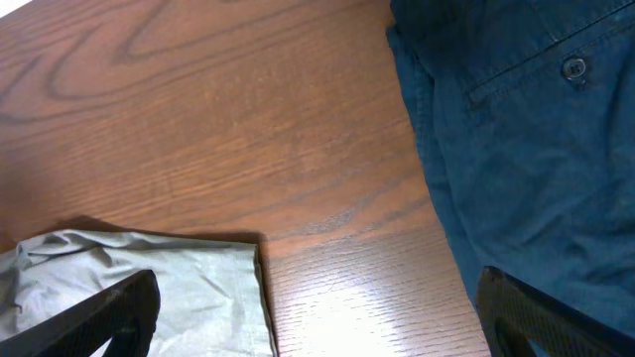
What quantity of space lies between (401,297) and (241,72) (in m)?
0.250

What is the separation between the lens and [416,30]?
0.814 feet

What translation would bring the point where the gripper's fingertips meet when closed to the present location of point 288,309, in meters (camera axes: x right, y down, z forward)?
(-0.025, 0.090, 0.206)

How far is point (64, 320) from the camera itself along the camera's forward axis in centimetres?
6.7

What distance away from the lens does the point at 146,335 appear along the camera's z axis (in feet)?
0.300

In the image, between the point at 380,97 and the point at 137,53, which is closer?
the point at 380,97

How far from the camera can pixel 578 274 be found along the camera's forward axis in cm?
22.7

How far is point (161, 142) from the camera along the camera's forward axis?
330mm

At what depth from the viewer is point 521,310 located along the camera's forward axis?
0.237 ft

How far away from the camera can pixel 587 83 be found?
21.8 cm

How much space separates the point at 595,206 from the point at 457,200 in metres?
0.090

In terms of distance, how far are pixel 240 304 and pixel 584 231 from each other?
0.952ft

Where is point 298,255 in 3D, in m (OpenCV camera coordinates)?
(-0.015, 0.072, 0.297)

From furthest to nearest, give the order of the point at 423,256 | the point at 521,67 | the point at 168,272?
the point at 168,272 > the point at 423,256 > the point at 521,67

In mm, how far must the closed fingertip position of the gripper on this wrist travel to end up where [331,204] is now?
194

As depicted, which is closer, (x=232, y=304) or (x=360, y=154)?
(x=360, y=154)

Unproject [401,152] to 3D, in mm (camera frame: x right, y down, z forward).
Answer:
(73, -21, 271)

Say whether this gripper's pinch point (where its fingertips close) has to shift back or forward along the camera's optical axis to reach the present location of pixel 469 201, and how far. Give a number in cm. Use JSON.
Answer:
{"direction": "forward", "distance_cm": 14.7}

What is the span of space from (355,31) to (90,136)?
304 millimetres

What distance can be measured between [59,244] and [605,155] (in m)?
0.523

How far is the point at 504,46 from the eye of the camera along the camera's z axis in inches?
9.12

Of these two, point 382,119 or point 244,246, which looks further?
point 244,246

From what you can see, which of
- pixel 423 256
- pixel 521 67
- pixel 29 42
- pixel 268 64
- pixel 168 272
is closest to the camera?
pixel 521 67

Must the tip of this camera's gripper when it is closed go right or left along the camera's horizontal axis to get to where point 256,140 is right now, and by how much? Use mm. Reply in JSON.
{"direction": "left", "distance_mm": 55}

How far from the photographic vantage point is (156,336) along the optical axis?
13.30 inches

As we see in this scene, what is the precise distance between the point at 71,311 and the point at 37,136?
16.29 inches

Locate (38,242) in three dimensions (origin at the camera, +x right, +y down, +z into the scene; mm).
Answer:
(-323, 76, 372)
